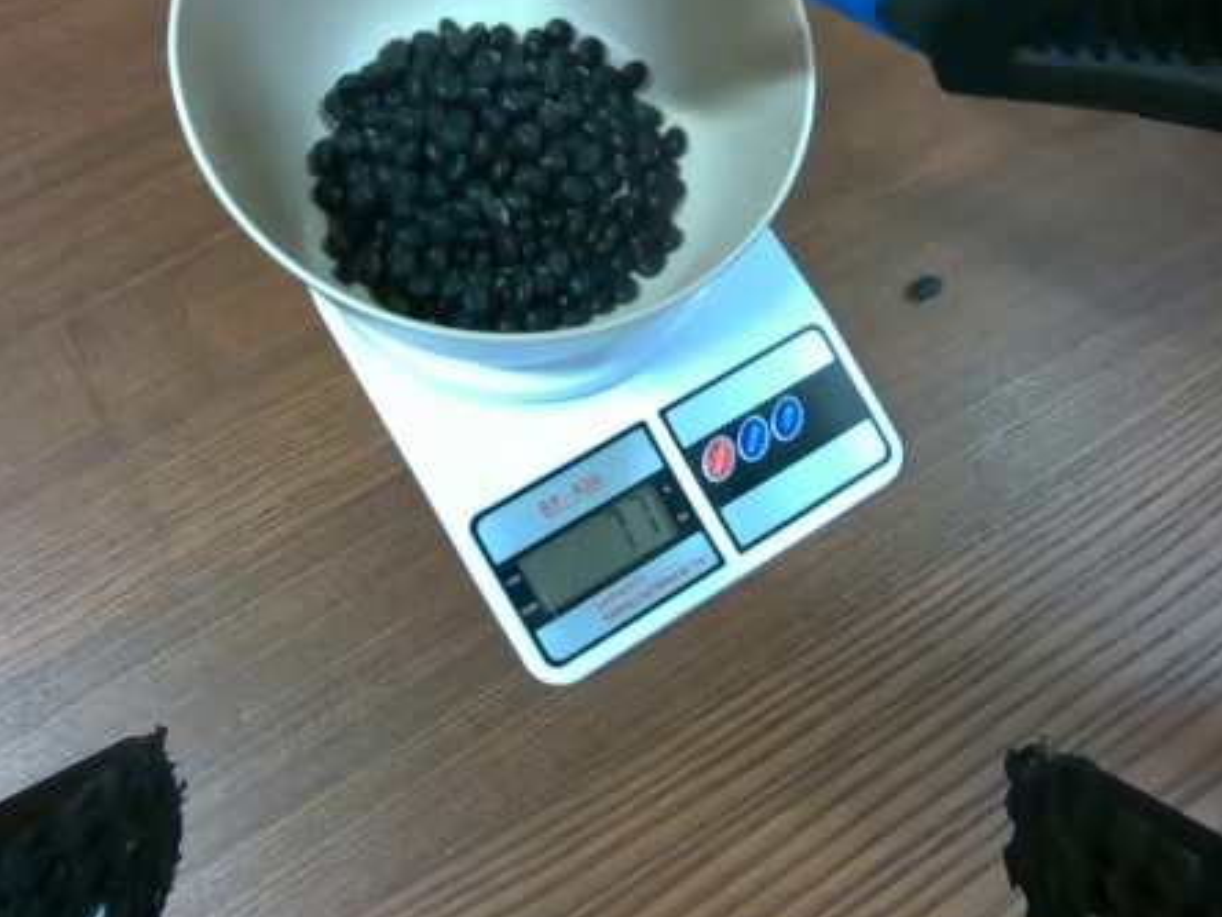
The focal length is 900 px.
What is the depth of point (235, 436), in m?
0.303
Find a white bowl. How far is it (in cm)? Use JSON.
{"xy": [271, 34], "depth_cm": 25.8}
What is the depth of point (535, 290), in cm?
27.4
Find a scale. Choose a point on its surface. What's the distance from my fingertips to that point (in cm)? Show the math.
Where the fingertips would meet: pixel (604, 793), depth ~ 9.5 cm
Scale: pixel (626, 475), depth ~ 29.6 cm
Forward = object depth - fingertip depth = 29.6 - 9.5 = 20.1 cm
Right of the fingertips ~ 0.5 cm
Down from the fingertips ~ -3.4 cm
Total distance = sqrt(forward**2 + right**2 + down**2) = sqrt(20.1**2 + 0.5**2 + (-3.4)**2) = 20.4 cm
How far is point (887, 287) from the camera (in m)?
0.348
